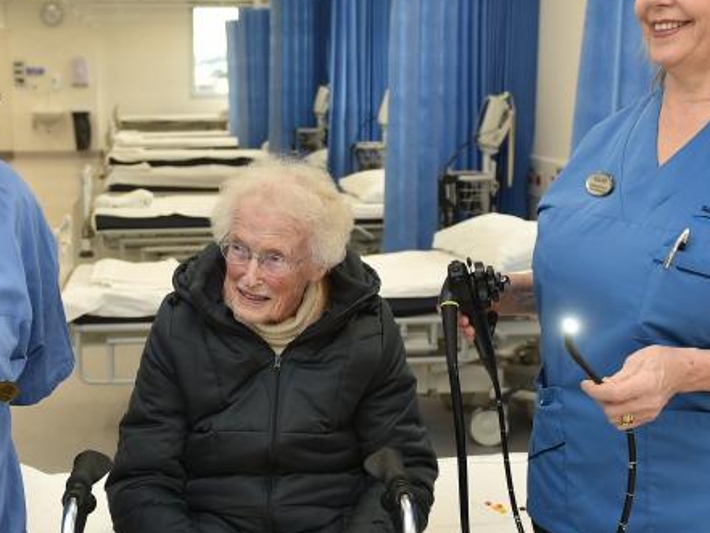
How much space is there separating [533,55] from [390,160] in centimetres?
98

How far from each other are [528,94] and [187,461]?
15.0 feet

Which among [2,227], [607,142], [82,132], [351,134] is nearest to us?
[2,227]

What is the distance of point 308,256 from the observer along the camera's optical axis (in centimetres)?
199

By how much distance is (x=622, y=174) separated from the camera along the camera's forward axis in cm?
154

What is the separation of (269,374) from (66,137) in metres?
16.5

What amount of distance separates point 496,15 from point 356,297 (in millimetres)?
4302

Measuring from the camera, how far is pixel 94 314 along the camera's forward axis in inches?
153

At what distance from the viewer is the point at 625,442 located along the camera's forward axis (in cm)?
154

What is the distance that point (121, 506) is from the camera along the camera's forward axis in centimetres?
186

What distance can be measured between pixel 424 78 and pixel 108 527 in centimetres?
408

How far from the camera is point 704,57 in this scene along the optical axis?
1470 millimetres

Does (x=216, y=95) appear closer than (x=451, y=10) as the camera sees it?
No

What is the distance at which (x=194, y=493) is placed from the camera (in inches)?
75.7

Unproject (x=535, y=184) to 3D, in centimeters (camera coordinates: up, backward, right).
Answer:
(46, -618, 100)

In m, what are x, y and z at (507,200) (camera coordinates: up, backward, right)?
(0.37, -6.17, 0.85)

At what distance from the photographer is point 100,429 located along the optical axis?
4464mm

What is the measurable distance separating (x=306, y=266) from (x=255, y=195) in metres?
0.17

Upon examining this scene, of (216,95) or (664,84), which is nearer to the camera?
(664,84)

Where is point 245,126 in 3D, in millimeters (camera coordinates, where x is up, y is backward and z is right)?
(1696, -13057, -1332)

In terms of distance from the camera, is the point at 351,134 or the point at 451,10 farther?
the point at 351,134

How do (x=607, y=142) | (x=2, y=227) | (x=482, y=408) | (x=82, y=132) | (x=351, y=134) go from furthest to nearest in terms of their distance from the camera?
(x=82, y=132) → (x=351, y=134) → (x=482, y=408) → (x=607, y=142) → (x=2, y=227)

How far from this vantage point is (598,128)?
5.52 ft
